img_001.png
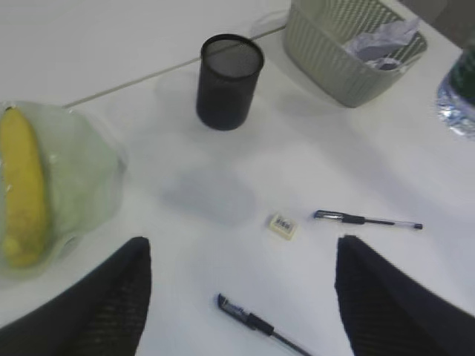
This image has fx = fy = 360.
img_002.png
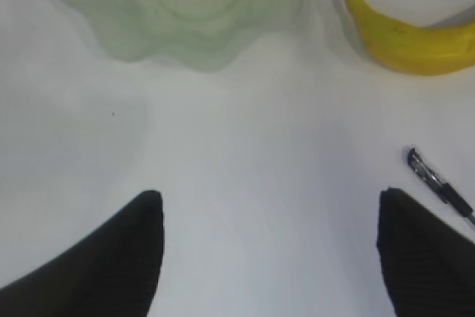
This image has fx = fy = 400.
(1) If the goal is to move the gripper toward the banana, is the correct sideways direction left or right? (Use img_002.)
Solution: right
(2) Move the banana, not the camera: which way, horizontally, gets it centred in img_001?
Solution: right
